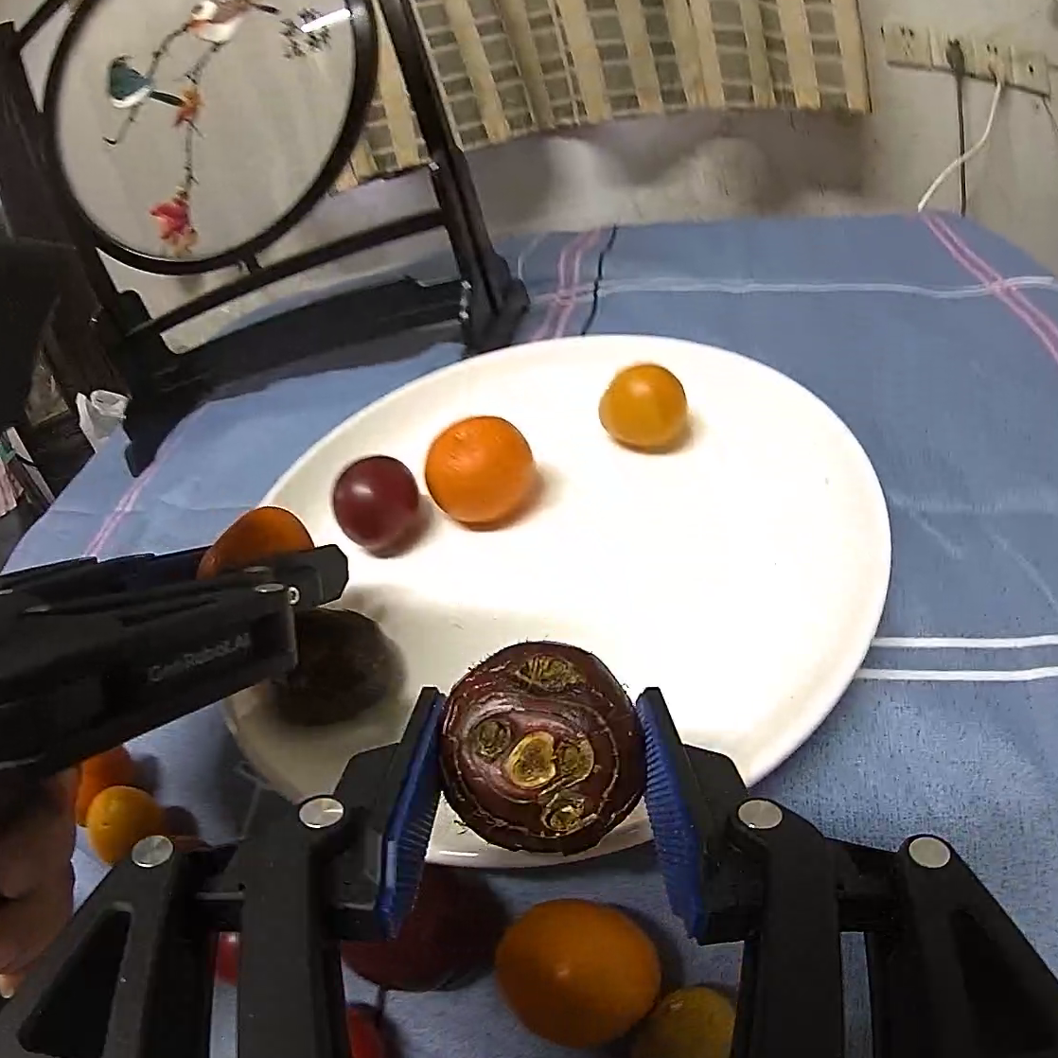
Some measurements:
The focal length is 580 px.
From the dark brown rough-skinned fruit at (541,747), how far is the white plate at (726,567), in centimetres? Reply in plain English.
The dark brown rough-skinned fruit at (541,747) and the white plate at (726,567) are 12.4 centimetres apart.
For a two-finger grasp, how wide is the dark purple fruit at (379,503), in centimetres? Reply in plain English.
In reality, the dark purple fruit at (379,503) is 3.7 centimetres wide.
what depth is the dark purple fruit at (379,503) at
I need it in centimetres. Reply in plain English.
Along the camera's viewing axis, the dark purple fruit at (379,503) is 23.1 centimetres out.
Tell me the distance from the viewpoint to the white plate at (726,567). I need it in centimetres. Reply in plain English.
From the lens, the white plate at (726,567) is about 20.3 centimetres away.
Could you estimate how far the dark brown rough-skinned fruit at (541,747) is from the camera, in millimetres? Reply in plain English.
The range from the camera to the dark brown rough-skinned fruit at (541,747) is 102 millimetres.
